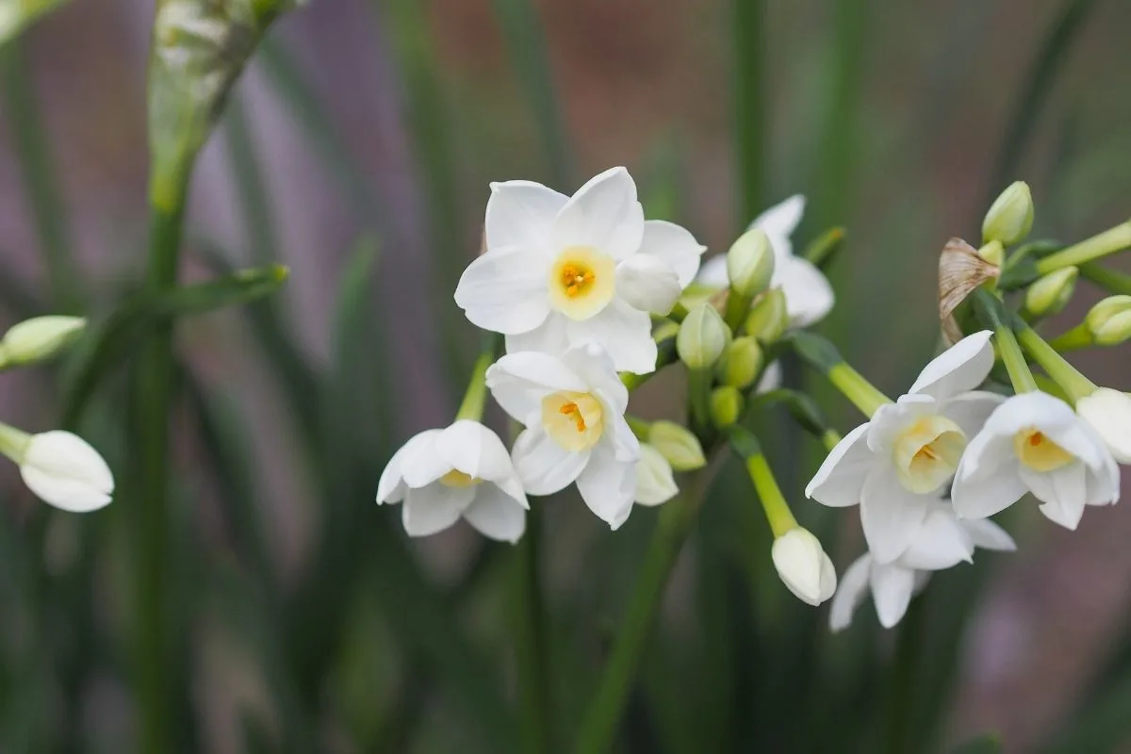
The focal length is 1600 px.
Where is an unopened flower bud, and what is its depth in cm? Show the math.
Pixel: (804, 565)
Opposite edges: (784, 533), (825, 599)
Apparent size = sqrt((825 - 784)^2 + (599 - 533)^2) = 78 px
Real size ≈ 1.2 cm
Distance from the camera = focal length * real size / apparent size = 1600 * 1.2 / 78 = 24.6 cm
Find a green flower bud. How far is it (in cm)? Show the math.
Pixel: (750, 264)
Opposite edges: (746, 296), (754, 228)
Apparent size = sqrt((754 - 746)^2 + (296 - 228)^2) = 68 px
Real size ≈ 1.1 cm
Distance from the camera = focal length * real size / apparent size = 1600 * 1.1 / 68 = 25.9 cm
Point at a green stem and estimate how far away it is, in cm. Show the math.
Pixel: (1056, 366)
Opposite edges: (1018, 329), (1087, 396)
Apparent size = sqrt((1087 - 1018)^2 + (396 - 329)^2) = 96 px
Real size ≈ 1.4 cm
Distance from the camera = focal length * real size / apparent size = 1600 * 1.4 / 96 = 23.3 cm
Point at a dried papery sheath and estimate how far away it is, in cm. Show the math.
Pixel: (959, 282)
Opposite edges: (946, 344), (968, 244)
Apparent size = sqrt((968 - 946)^2 + (344 - 244)^2) = 102 px
Real size ≈ 1.5 cm
Distance from the camera = focal length * real size / apparent size = 1600 * 1.5 / 102 = 23.5 cm
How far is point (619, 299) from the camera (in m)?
0.24
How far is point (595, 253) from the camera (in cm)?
24.4
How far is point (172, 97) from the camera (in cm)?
27.9
